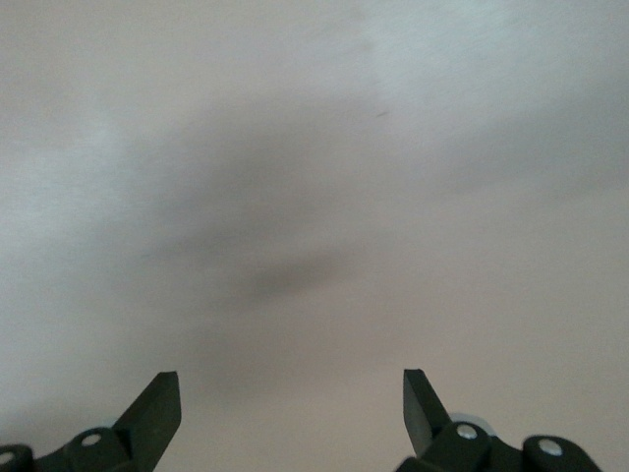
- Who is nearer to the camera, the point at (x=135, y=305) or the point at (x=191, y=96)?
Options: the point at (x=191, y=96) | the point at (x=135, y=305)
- the point at (x=191, y=96)
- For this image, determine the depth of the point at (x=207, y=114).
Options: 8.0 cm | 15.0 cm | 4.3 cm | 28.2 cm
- 28.2 cm
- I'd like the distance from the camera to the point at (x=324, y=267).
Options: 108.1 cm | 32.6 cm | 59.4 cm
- 32.6 cm
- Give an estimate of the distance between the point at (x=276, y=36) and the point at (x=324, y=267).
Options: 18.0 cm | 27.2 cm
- 18.0 cm
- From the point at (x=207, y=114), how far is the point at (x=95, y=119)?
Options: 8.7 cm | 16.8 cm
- 8.7 cm
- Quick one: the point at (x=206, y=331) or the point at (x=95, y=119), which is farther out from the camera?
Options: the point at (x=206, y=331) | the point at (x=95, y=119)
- the point at (x=206, y=331)
